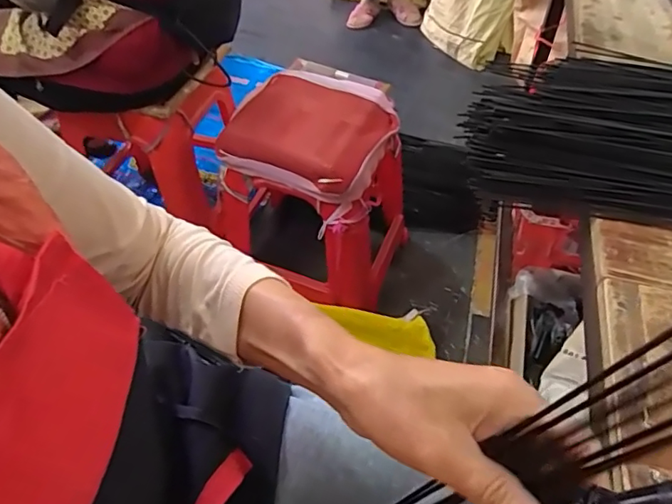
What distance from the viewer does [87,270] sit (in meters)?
0.270

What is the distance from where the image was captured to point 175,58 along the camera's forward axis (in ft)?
3.312

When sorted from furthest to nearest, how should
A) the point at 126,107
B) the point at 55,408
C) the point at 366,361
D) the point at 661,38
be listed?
the point at 126,107 > the point at 661,38 > the point at 366,361 > the point at 55,408

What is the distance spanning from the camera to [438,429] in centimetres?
24.5

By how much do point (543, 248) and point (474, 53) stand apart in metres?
1.143

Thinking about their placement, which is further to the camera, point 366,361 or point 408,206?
point 408,206

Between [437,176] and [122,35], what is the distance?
34.26 inches

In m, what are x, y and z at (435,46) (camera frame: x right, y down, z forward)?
(0.386, -0.795, 2.026)

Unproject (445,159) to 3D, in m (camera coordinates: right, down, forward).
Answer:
(0.313, -0.264, 1.502)

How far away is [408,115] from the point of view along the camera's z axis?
6.107 ft

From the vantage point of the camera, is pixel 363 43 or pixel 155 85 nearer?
pixel 155 85

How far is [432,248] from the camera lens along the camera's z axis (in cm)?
143.9

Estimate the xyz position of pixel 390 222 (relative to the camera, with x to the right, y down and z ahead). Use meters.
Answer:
(0.137, -0.074, 1.320)

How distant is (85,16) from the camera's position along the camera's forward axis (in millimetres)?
901

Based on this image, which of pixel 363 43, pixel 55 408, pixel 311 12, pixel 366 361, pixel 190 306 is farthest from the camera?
pixel 311 12

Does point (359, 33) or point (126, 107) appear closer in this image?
point (126, 107)

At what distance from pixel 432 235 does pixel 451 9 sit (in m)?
0.962

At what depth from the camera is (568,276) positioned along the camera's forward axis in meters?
1.096

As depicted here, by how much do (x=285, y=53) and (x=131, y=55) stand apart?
1.149m

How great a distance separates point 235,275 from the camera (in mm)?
366

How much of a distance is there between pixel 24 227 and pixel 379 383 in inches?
7.23

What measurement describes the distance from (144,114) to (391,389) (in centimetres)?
95.1

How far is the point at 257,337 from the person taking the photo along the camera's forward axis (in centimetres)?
34.0
